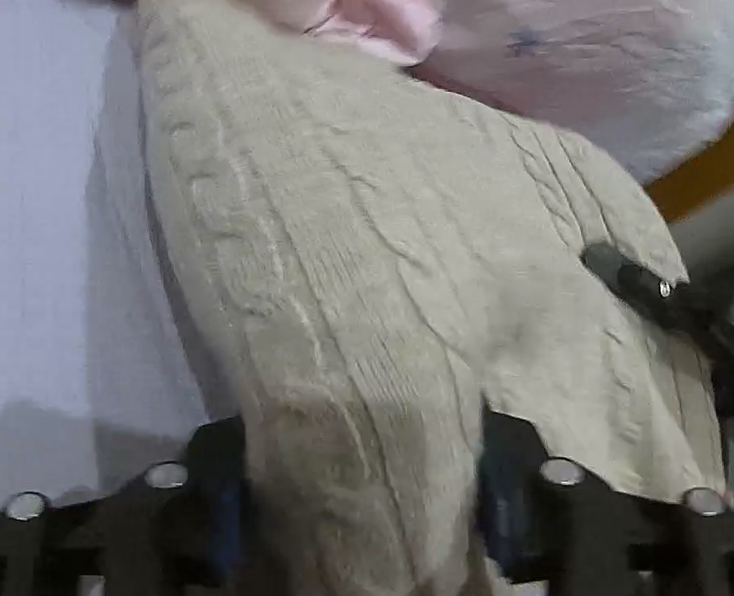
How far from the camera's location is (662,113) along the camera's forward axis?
347 mm

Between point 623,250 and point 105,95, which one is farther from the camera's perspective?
point 623,250

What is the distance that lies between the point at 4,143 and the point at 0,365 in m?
0.061

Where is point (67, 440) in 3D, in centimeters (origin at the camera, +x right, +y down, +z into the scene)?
(-6.7, 3.3, 9.4)

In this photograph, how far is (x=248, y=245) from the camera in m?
0.106

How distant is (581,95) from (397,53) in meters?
0.155

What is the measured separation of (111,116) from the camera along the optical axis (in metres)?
0.133

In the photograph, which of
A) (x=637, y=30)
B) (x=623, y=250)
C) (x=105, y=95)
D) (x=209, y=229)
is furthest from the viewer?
(x=637, y=30)

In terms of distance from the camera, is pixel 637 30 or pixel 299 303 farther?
pixel 637 30

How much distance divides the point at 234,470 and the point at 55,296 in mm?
64

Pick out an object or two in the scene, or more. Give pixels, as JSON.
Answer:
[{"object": "beige cable-knit garment", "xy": [353, 255]}]

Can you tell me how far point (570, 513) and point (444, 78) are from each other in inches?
10.71

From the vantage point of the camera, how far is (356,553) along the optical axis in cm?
8.6

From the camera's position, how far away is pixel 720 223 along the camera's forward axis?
5.138 ft

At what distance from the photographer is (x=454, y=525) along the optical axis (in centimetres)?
9.1

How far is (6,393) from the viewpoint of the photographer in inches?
3.46

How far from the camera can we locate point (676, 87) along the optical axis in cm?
31.8

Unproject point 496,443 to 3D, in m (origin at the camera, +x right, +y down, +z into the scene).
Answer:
(0.026, 0.029, 0.094)
